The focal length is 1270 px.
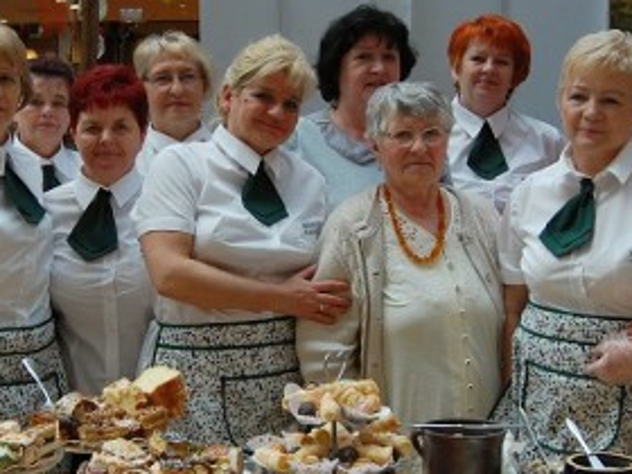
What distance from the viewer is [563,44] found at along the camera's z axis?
6.90 metres

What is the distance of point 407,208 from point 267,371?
0.47 metres

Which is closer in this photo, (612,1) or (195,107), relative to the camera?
(195,107)

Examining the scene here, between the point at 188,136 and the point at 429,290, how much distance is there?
3.96 ft

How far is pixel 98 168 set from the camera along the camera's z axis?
304cm

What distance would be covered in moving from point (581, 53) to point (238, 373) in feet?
3.25

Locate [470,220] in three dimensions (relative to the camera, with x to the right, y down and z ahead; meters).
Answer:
(0.34, -0.04, 2.82)

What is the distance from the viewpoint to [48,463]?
2050mm

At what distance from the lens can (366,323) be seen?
2697 mm

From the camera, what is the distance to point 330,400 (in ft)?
6.79

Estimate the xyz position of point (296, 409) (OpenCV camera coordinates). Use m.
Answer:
(-0.03, 0.29, 2.11)

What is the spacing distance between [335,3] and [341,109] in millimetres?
3399

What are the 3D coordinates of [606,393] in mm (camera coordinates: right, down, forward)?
(584, 318, 2596)

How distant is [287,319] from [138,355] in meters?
0.42

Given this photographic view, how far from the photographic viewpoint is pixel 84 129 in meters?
3.06

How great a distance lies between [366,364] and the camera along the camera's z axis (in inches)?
107

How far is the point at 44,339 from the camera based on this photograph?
284cm

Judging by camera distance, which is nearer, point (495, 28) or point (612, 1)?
point (495, 28)

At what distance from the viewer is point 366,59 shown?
3303 mm

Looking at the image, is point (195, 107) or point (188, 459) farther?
point (195, 107)

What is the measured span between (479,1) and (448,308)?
4376 millimetres

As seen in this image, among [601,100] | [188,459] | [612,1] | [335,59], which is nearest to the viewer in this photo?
[188,459]

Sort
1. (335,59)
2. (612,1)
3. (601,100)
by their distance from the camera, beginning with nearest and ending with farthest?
1. (601,100)
2. (335,59)
3. (612,1)
